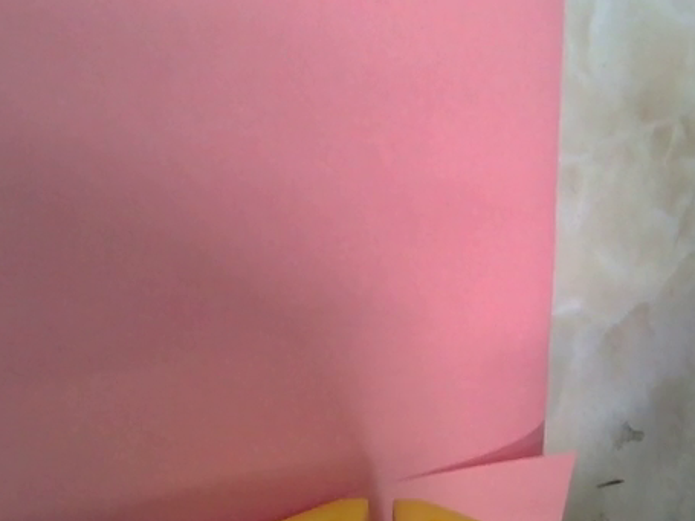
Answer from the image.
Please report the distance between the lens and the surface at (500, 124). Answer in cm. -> around 10.2 centimeters
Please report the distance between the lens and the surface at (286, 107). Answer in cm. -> around 8.0 centimeters
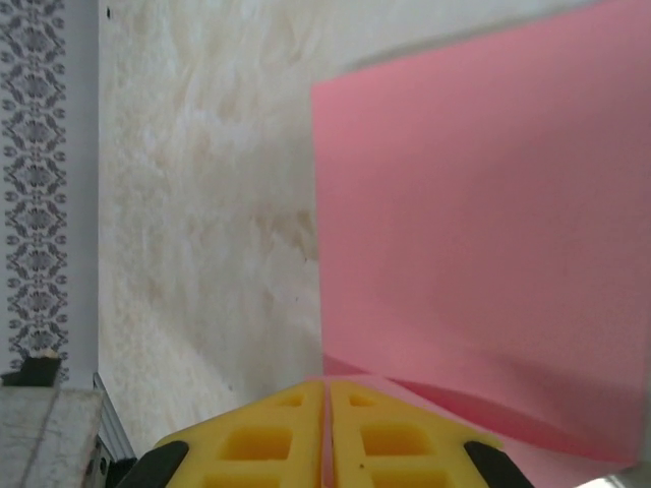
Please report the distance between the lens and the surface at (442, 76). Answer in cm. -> around 11.2 centimeters
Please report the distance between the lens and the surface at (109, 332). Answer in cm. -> around 50.2 centimeters
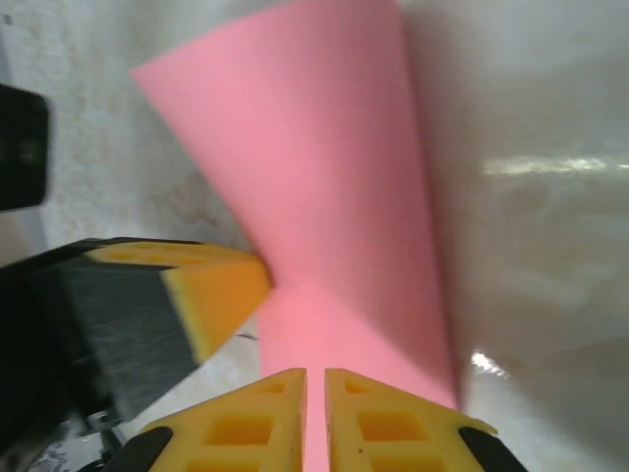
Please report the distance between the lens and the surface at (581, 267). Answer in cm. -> around 7.6 centimeters
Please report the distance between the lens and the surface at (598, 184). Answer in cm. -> around 7.1 centimeters
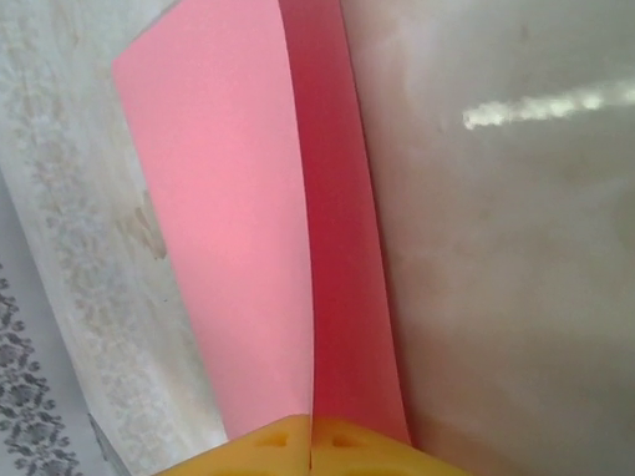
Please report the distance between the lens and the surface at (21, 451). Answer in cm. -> around 62.4 centimeters
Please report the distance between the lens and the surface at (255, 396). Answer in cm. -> around 14.0 centimeters
